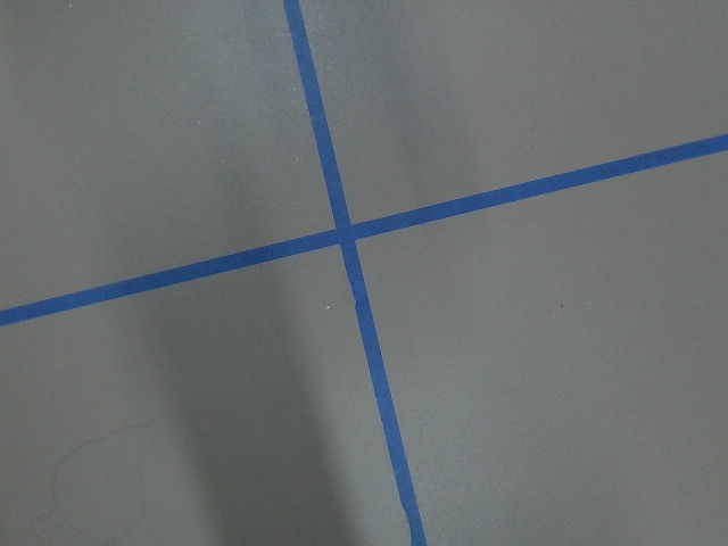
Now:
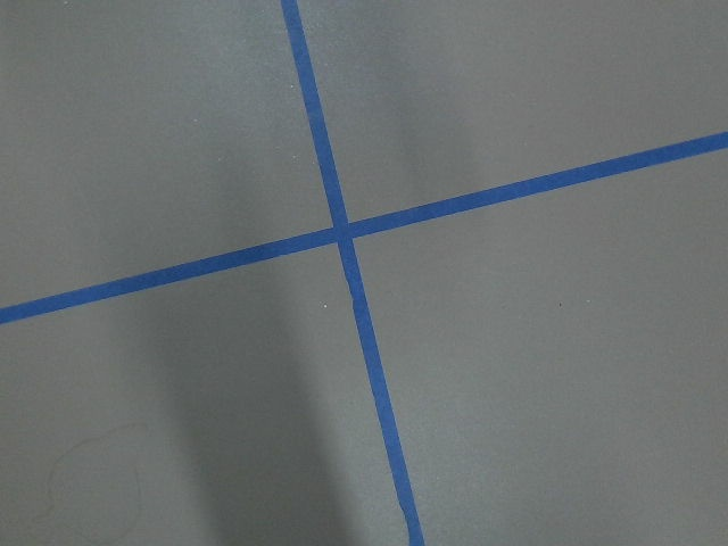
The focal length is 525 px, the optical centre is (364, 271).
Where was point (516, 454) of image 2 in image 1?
[519, 455]
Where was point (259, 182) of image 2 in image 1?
[262, 184]
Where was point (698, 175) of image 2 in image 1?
[701, 177]
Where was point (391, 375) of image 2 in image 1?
[394, 376]
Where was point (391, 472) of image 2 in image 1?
[394, 473]
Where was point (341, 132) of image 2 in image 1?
[344, 134]
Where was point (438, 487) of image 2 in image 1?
[440, 488]
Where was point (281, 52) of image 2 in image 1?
[284, 55]
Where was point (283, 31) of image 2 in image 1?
[286, 33]
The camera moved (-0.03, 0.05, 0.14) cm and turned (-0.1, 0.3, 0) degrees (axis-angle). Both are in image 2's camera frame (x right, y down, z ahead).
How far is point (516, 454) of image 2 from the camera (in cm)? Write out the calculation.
In image 1: (519, 455)
Lens distortion: small
Corrected for the turn = (519, 455) rotated by (0.1, -0.3, 0) degrees = (516, 454)
Parallax in x = 516 - 516 = 0 px, too small to triangulate
Estimated depth ≈ 34.2 cm
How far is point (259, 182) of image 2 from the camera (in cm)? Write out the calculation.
In image 1: (262, 184)
Lens distortion: small
Corrected for the turn = (262, 184) rotated by (0.1, -0.3, 0) degrees = (259, 183)
Parallax in y = 183 - 182 = 1 px, too small to triangulate
Estimated depth ≈ 33.9 cm
